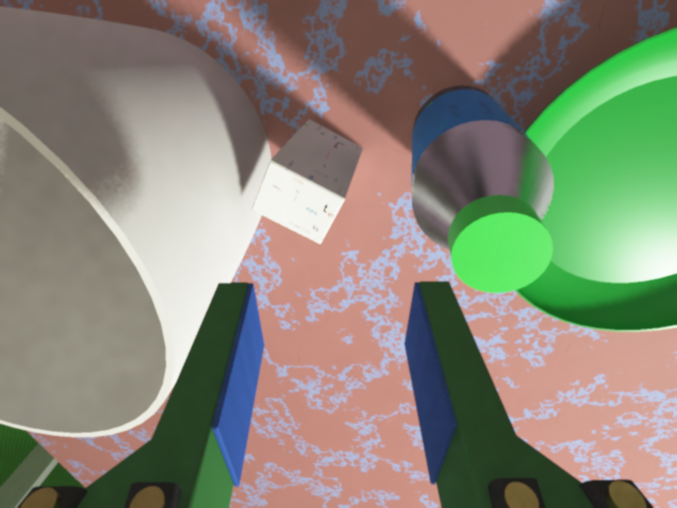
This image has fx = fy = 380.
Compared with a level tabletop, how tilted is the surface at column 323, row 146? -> approximately 90°
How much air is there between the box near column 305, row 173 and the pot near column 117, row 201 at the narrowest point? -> approximately 0.006 m
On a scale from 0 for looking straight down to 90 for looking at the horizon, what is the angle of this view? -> approximately 34°
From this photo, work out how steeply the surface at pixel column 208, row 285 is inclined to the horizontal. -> approximately 87°
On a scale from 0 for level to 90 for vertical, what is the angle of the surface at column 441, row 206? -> approximately 63°
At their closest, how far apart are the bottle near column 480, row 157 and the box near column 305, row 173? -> approximately 0.032 m
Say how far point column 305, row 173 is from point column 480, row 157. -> approximately 0.085 m
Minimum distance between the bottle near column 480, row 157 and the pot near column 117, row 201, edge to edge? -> approximately 0.087 m
